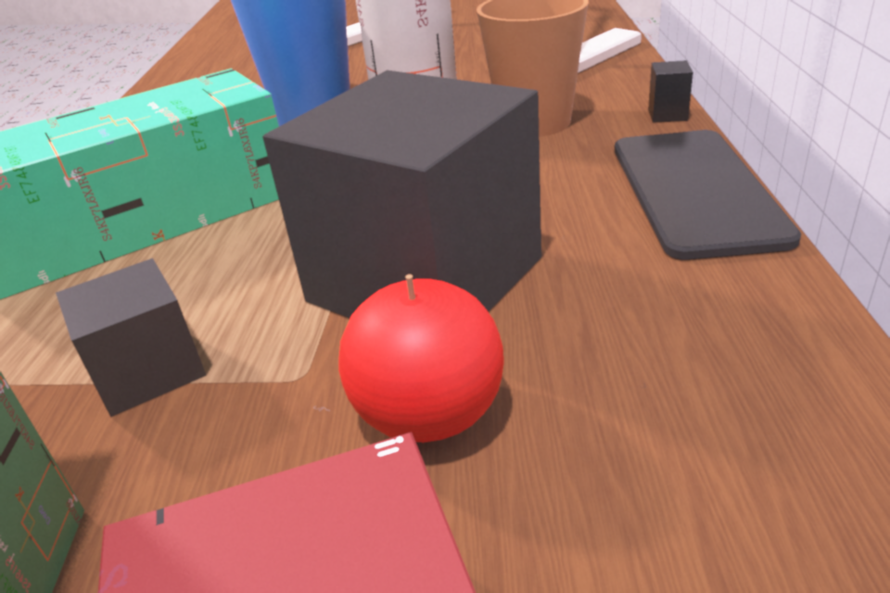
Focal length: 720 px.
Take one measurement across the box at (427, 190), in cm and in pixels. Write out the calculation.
True size: about 13.2 cm
Edge pixels: (278, 197), (540, 186)
Size in the image = sqrt((540 - 278)^2 + (197 - 186)^2) = 262 px
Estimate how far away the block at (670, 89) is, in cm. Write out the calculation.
True size: about 4.3 cm
Edge pixels: (668, 122), (672, 61)
Size in the image = sqrt((672 - 668)^2 + (122 - 61)^2) = 61 px
Distance from the camera = focal length * true size / size in the image = 720 * 4.3 / 61 = 50.8 cm
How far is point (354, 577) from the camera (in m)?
0.179
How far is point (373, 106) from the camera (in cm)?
34.9
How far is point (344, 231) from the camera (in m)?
0.336
